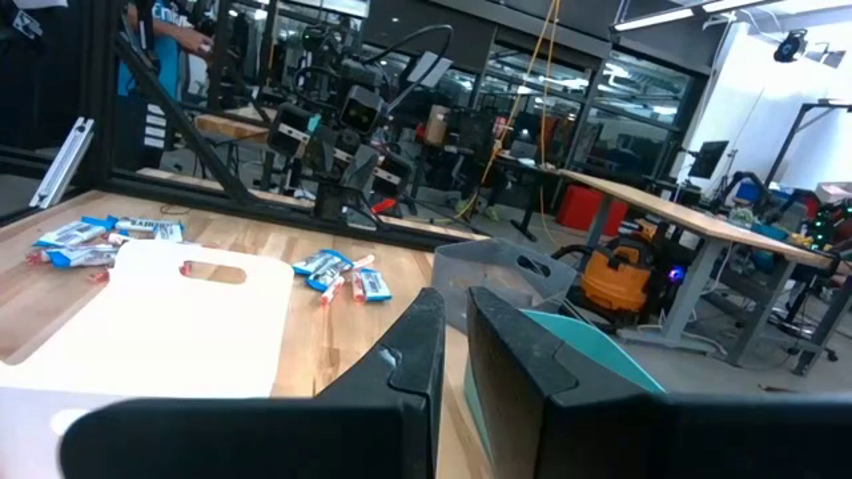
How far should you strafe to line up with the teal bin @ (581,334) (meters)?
right 0.15 m
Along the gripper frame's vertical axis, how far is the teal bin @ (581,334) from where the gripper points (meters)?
down 0.19 m
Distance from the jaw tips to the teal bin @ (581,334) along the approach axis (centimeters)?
28 cm
